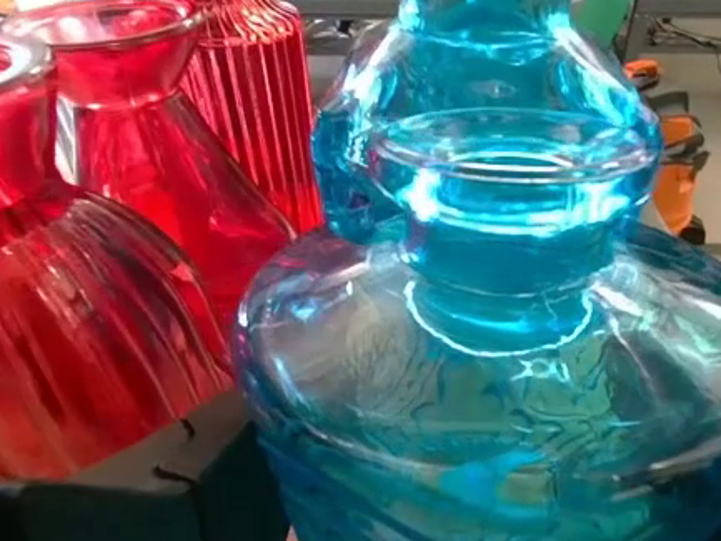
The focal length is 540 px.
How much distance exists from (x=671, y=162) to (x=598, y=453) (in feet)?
5.534

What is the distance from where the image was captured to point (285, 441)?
0.222ft

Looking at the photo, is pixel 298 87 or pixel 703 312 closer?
pixel 703 312

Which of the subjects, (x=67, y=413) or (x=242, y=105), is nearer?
(x=67, y=413)

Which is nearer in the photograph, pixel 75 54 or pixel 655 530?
pixel 655 530

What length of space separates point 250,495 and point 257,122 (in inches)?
5.43

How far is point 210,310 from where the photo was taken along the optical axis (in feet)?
0.393

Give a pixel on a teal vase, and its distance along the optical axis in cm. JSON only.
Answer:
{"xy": [513, 393], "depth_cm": 6.2}

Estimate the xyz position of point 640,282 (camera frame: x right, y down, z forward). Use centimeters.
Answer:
(3.9, 0.2, 7.2)

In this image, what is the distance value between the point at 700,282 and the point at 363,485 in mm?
55

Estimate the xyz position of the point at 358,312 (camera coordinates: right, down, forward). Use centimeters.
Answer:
(0.0, 0.6, 7.3)

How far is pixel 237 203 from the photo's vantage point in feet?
0.505

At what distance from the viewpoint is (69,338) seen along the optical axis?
0.089 meters

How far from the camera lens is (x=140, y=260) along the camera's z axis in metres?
0.099

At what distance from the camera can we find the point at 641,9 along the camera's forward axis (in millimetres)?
2681

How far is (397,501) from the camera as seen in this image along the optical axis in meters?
0.061

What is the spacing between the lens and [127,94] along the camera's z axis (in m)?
0.127

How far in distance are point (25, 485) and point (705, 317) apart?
75 mm
